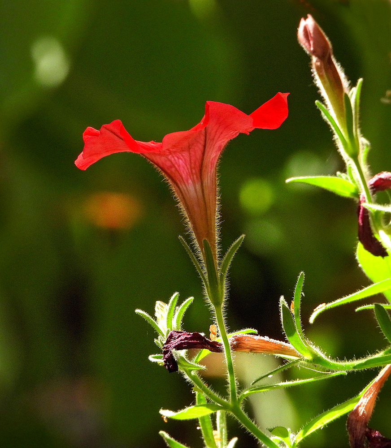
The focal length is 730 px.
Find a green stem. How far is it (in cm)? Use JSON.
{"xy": [227, 354], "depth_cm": 16.4}
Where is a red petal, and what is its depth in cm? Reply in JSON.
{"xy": [110, 144], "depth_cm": 17.0}
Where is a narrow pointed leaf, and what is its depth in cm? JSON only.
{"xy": [330, 184], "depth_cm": 17.7}
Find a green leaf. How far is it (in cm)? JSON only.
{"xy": [288, 383], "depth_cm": 16.4}
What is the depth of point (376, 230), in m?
0.172
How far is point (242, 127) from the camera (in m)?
0.169
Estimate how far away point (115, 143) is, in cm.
17.0
